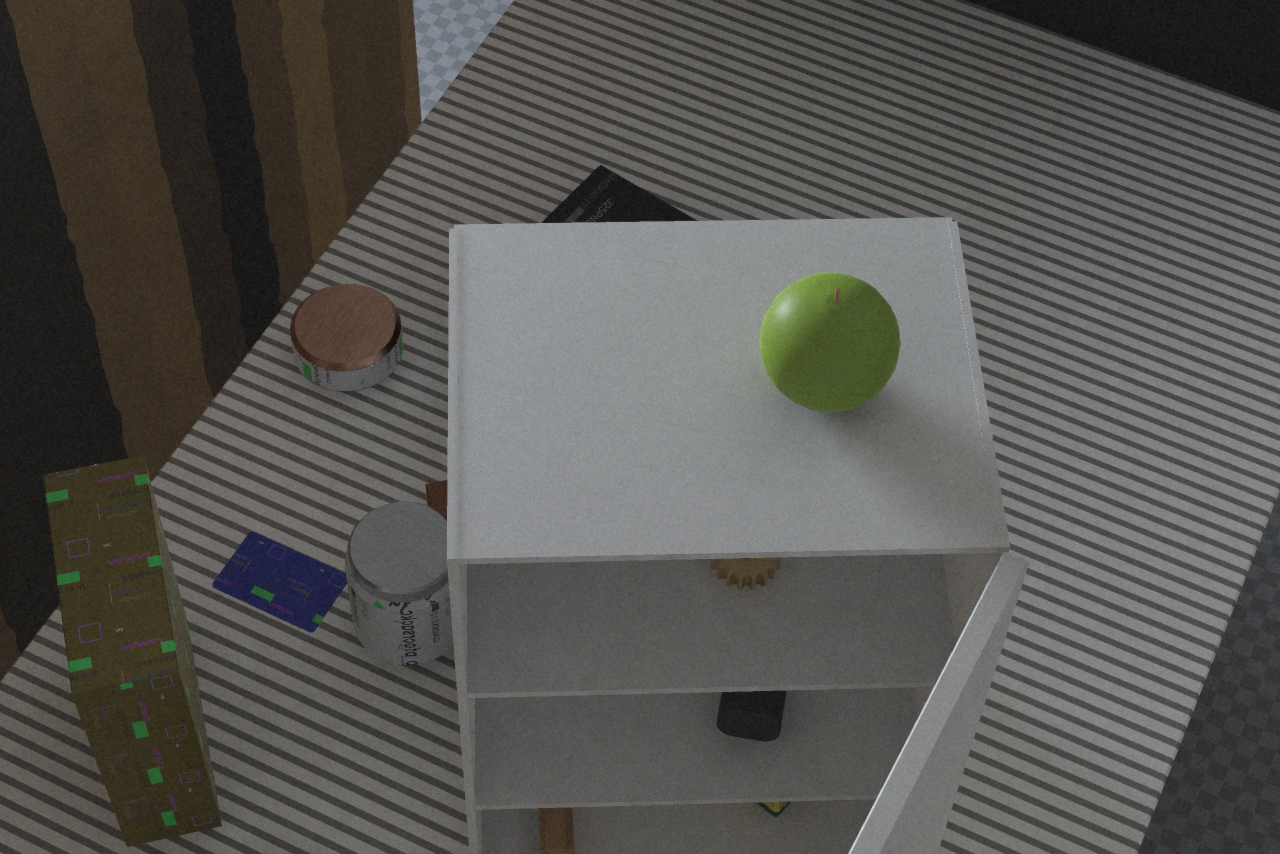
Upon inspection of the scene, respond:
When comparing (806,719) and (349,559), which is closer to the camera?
(806,719)

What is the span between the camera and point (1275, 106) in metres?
1.945

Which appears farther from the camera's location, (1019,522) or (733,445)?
(1019,522)

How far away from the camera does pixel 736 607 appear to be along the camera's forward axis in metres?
1.308

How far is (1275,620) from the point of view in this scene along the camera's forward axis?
261.6 centimetres

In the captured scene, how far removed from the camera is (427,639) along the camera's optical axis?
158.0cm

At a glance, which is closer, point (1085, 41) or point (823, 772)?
point (823, 772)

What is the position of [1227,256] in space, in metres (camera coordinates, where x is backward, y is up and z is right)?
(-1.851, 0.139, 0.479)

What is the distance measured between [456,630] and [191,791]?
0.357m

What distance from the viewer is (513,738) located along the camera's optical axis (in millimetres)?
1413

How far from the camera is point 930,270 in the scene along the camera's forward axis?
1.275 meters

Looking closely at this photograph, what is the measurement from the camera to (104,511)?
1424 millimetres

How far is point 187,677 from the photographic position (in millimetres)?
1452

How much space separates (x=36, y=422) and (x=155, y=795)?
0.612 m

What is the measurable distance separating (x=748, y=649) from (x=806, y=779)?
0.488ft

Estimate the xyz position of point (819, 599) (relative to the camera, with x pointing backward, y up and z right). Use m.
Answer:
(-1.313, -0.100, 0.104)

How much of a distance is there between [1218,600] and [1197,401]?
0.181 m
